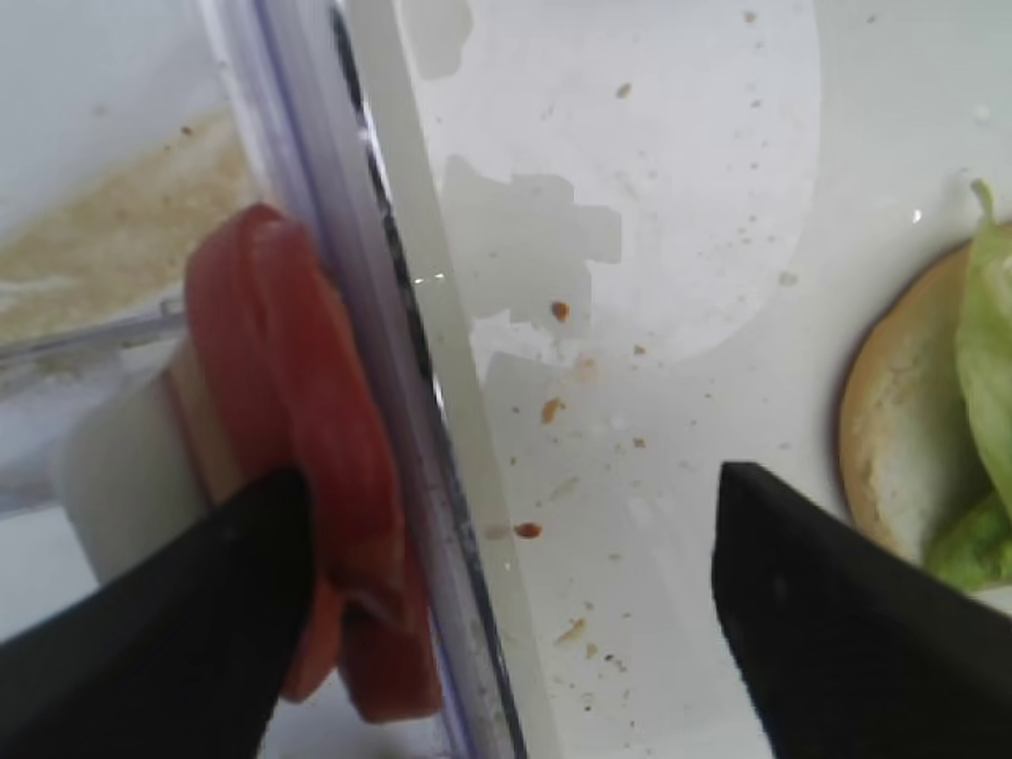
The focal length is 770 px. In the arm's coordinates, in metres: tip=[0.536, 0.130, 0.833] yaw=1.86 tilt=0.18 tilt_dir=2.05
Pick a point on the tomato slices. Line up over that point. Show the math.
Tomato slices: at (351, 459)
Going straight down, the gripper lands at: (469, 394)
Error right in the picture: about -0.023 m
Error up in the picture: about 0.019 m (measured parallel to the ground, though from here the point appears below the landing spot)
Picture right, in the arm's axes = (cos(yaw), sin(yaw)) = (cos(1.86), sin(1.86)) = (-0.285, 0.958)
Picture up, in the arm's axes = (-sin(yaw), cos(yaw)) = (-0.958, -0.285)
Move = error right * picture right + error up * picture up = -0.023 * (-0.285, 0.958) + 0.019 * (-0.958, -0.285) = (-0.012, -0.027) m
New position = tip + move = (0.536, 0.130) + (-0.012, -0.027) = (0.524, 0.103) m
Length of the move = sqrt((-0.012)^2 + (-0.027)^2) = 0.030 m
Lined up to begin with (within 0.02 m)? 0.030 >= 0.02, so no
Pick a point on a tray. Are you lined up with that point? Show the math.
Tray: at (664, 237)
Going straight down, the gripper lands at: (469, 394)
Error right in the picture: about 0.042 m
Error up in the picture: about 0.033 m
Picture right, in the arm's axes = (cos(yaw), sin(yaw)) = (cos(1.86), sin(1.86)) = (-0.285, 0.958)
Picture up, in the arm's axes = (-sin(yaw), cos(yaw)) = (-0.958, -0.285)
Move = error right * picture right + error up * picture up = 0.042 * (-0.285, 0.958) + 0.033 * (-0.958, -0.285) = (-0.044, 0.031) m
New position = tip + move = (0.536, 0.130) + (-0.044, 0.031) = (0.492, 0.161) m
Length of the move = sqrt((-0.044)^2 + 0.031^2) = 0.054 m
Lined up (within 0.02 m)? 0.054 >= 0.02, so no
